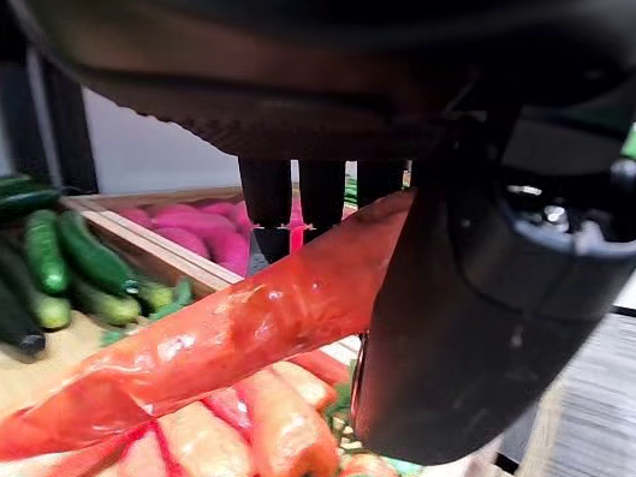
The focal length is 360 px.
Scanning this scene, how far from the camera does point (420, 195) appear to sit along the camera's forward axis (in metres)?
0.064

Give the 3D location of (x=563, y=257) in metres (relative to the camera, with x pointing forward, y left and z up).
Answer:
(0.047, -0.034, -0.003)

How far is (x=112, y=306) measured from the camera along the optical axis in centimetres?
35.9

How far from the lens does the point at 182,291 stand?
371 mm

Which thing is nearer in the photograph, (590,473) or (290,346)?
(290,346)

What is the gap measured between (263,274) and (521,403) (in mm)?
72

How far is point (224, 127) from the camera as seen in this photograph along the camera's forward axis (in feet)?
0.229

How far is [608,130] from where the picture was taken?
4.8 centimetres

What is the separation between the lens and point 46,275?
1.186 feet

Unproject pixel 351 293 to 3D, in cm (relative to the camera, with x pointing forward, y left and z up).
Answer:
(9.6, -0.9, -1.5)

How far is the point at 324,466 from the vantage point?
0.184 m

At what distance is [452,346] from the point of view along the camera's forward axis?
0.062 metres

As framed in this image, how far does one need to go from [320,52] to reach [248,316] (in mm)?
75

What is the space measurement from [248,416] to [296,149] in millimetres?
192

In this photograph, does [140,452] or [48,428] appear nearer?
[48,428]

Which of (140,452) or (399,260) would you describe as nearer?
(399,260)

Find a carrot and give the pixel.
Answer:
(198, 350)

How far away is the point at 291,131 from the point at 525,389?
0.065 meters
